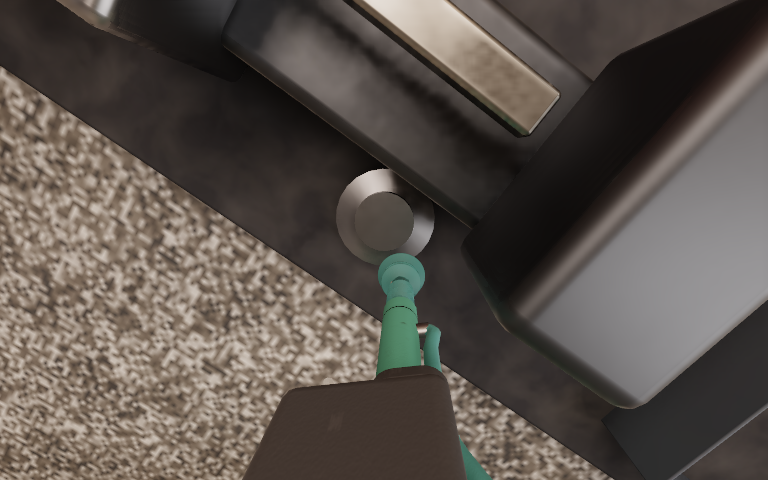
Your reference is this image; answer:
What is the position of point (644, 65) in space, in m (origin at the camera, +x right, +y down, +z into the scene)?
(0.123, -0.082, 0.155)

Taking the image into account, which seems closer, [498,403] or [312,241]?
[312,241]

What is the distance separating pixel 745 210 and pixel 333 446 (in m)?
0.154

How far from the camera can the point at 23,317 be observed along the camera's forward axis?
373 millimetres

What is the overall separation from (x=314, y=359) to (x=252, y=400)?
96 mm

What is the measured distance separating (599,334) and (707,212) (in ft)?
0.186

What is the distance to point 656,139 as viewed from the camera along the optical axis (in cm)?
11.7

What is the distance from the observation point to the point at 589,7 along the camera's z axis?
25.6cm

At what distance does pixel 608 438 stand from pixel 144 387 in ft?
1.732

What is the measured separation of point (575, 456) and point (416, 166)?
0.393 meters

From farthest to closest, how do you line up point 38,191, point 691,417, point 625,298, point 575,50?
point 38,191 → point 691,417 → point 575,50 → point 625,298

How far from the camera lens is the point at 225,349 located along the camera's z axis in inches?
14.54

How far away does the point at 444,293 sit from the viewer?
323mm

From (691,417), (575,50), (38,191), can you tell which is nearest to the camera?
(575,50)

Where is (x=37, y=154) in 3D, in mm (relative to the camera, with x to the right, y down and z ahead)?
(-341, -84, 324)

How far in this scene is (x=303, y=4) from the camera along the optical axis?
20.0 centimetres

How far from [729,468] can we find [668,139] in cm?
46.3

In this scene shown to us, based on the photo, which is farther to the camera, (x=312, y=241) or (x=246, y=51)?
(x=312, y=241)

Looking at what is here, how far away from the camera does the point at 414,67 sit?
20.6cm

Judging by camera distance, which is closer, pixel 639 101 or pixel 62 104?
pixel 639 101

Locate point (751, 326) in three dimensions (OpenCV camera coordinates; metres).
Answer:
(0.321, 0.075, 0.287)

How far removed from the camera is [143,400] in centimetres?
39.4

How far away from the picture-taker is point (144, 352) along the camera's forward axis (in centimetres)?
37.6
